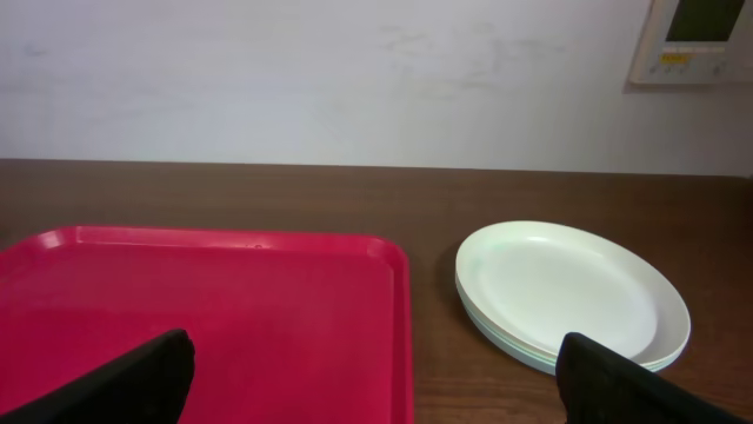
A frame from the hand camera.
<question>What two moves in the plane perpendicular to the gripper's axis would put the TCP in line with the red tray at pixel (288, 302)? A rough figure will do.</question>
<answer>The gripper should go 3 inches to the left and 6 inches down.</answer>
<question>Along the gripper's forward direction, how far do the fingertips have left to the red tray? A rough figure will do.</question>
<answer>Something like 8 inches.</answer>
